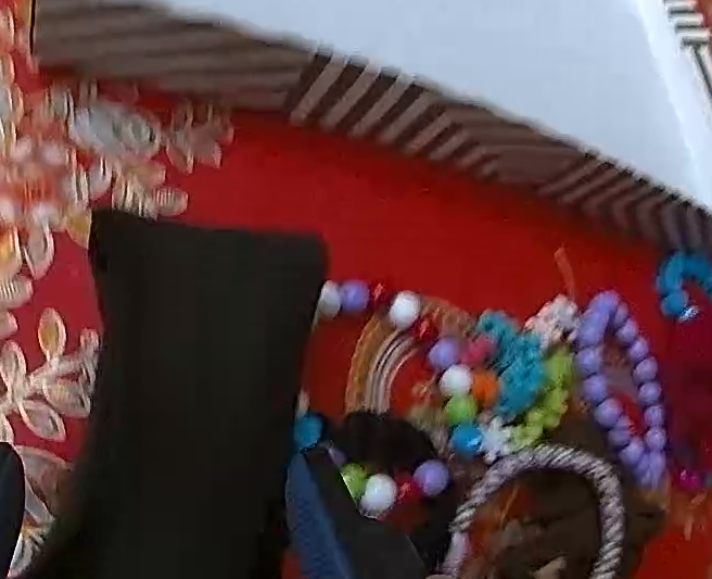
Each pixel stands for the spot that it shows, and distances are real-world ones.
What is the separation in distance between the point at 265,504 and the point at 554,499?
105 mm

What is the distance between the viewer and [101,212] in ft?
0.486

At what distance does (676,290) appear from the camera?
0.883 feet

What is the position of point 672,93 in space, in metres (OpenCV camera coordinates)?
(0.190, -0.108, 0.346)

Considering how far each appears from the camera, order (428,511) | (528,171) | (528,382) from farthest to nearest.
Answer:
(528,171)
(528,382)
(428,511)

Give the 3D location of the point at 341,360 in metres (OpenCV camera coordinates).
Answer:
(-0.004, 0.020, 0.190)

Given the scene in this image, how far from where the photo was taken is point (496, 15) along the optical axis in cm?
28.3

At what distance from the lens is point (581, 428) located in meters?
0.210

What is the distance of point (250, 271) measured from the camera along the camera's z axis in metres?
0.152

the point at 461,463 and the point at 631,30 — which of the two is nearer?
the point at 461,463

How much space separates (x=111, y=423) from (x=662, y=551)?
219 mm

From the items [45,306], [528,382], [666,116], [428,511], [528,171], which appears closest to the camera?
[45,306]

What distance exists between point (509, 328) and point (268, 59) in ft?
0.356

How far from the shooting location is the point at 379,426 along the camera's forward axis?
0.576ft

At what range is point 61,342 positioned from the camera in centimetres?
15.5

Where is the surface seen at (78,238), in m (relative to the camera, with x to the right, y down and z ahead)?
(-0.072, -0.014, 0.165)

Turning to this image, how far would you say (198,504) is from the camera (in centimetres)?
13.2

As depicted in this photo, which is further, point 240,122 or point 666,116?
point 666,116

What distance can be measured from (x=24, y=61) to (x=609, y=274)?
0.227 meters

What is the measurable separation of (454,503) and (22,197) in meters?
0.147

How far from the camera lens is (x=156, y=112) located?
7.41 inches

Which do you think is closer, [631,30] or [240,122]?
[240,122]

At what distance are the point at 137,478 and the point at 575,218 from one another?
0.200 metres
